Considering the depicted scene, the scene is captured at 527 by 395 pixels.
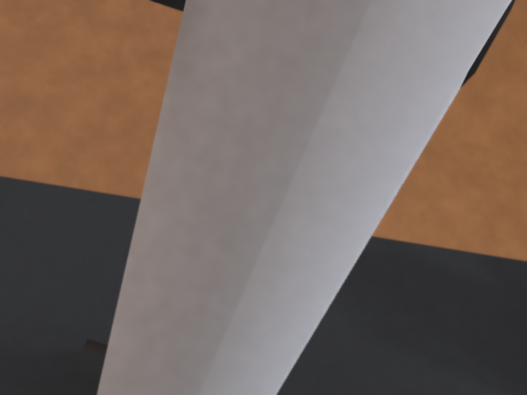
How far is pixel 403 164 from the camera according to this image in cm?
28.7

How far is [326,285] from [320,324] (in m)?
0.39

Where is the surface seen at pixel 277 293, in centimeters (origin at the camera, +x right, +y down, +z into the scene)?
(0.5, 3.0, 33.2)

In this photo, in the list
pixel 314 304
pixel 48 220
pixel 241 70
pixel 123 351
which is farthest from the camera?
pixel 48 220

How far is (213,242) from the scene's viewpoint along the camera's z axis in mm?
314

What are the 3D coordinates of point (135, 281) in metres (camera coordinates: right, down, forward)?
(-0.046, 0.030, 0.377)

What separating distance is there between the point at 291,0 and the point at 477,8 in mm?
41

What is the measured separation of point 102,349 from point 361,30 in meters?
0.38

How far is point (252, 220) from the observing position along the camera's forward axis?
0.30 metres

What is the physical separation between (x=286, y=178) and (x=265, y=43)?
47 millimetres

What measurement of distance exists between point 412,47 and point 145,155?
5.247ft

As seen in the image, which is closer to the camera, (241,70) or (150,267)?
(241,70)

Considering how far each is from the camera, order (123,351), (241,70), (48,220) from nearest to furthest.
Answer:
1. (241,70)
2. (123,351)
3. (48,220)

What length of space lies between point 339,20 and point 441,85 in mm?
40

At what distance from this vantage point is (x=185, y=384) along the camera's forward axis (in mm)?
398

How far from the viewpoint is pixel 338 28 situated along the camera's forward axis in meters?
0.23

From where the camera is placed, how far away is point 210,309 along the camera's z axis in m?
0.35

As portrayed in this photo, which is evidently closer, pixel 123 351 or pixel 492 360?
pixel 123 351

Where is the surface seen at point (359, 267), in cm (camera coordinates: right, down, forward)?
(6.9, 5.0, 75.1)

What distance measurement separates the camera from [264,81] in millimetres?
251

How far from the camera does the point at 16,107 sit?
1.81 meters

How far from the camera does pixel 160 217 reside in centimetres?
32.9
